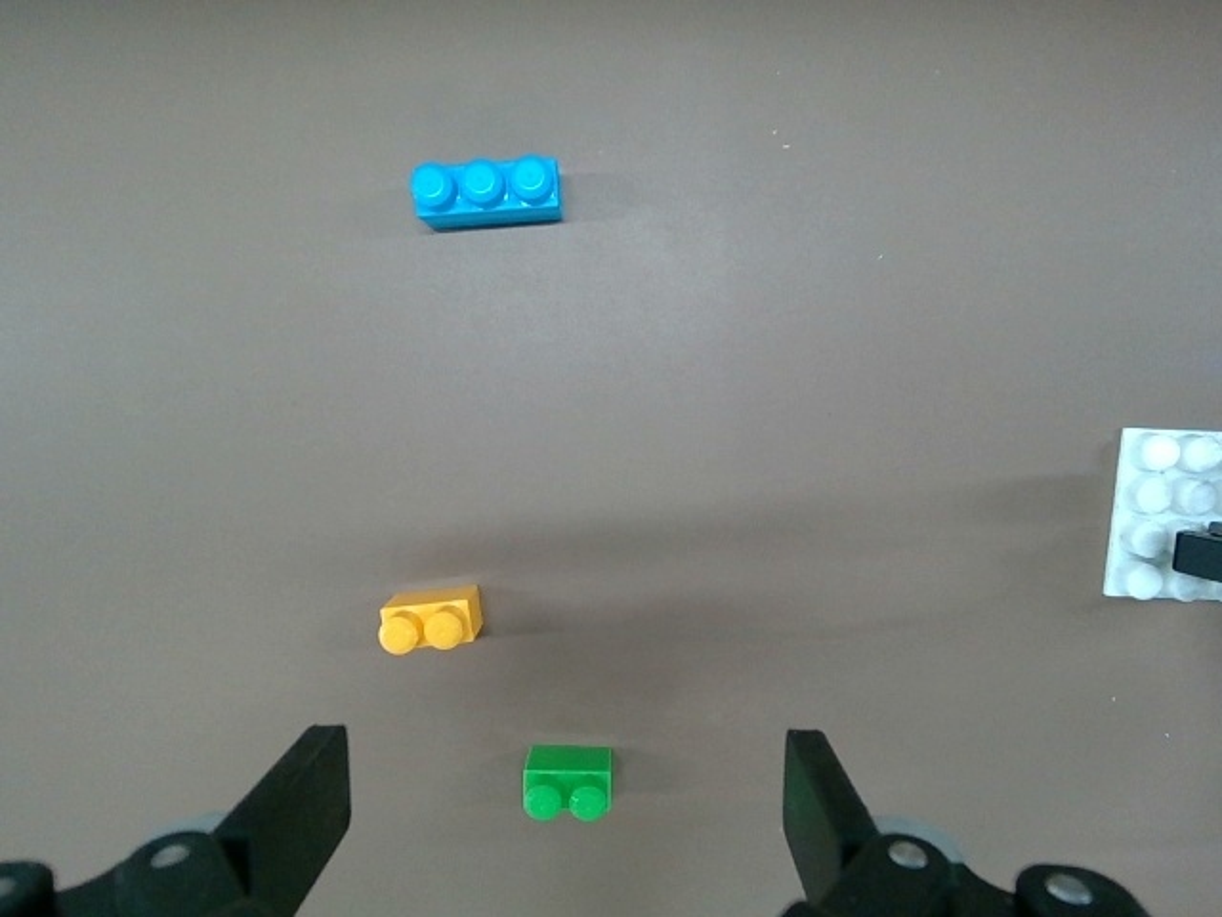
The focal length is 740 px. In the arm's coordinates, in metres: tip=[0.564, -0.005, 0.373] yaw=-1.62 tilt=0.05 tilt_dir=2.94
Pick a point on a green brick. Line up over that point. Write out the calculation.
Green brick: pixel (562, 774)
Spot straight below the gripper: (607, 478)
Offset right in the picture ≈ -0.036 m
Offset up in the picture ≈ -0.209 m
Picture right, in the arm's axes = (cos(yaw), sin(yaw)) = (cos(-1.62), sin(-1.62)) = (-0.049, -0.999)
Picture up, in the arm's axes = (-sin(yaw), cos(yaw)) = (0.999, -0.049)
Move = offset right × picture right + offset up × picture up = -0.036 × (-0.049, -0.999) + (-0.209) × (0.999, -0.049) = (-0.207, 0.046) m
Target = tip + move = (0.564, -0.005) + (-0.207, 0.046) = (0.357, 0.041) m
Length of the move = √((-0.207)² + 0.046²) = 0.212 m
Lined up to begin with (within 0.02 m)? 0.212 ≥ 0.02, so no
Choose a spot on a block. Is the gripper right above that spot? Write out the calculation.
Block: pixel (482, 191)
Spot straight below the gripper: (607, 478)
Offset right in the picture ≈ -0.076 m
Offset up in the picture ≈ 0.193 m
Picture right, in the arm's axes = (cos(yaw), sin(yaw)) = (cos(-1.62), sin(-1.62)) = (-0.049, -0.999)
Picture up, in the arm's axes = (-sin(yaw), cos(yaw)) = (0.999, -0.049)
Move = offset right × picture right + offset up × picture up = -0.076 × (-0.049, -0.999) + 0.193 × (0.999, -0.049) = (0.197, 0.066) m
Target = tip + move = (0.564, -0.005) + (0.197, 0.066) = (0.761, 0.061) m
Length of the move = √(0.197² + 0.066²) = 0.208 m
Lined up (within 0.02 m)? 0.208 ≥ 0.02, so no
